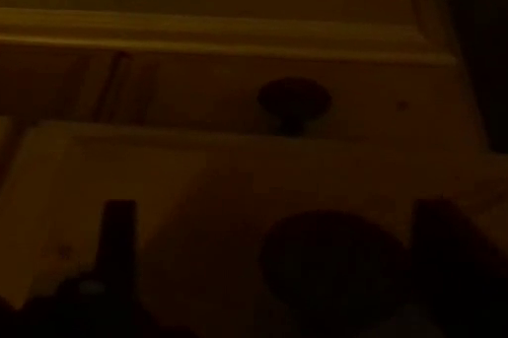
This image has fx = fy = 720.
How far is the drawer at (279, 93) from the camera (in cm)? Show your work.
Actual span ≈ 17.6 cm
Edge pixels: (119, 82), (476, 108)
Span in pixels = √((476 − 119)² + (108 − 82)²) = 358 px
Depth = focal length × actual span ÷ span in pixels = 720 × 17.6 ÷ 358 = 35.4 cm
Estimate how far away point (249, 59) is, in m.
0.39
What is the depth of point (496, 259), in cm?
13.2
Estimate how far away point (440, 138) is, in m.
0.33
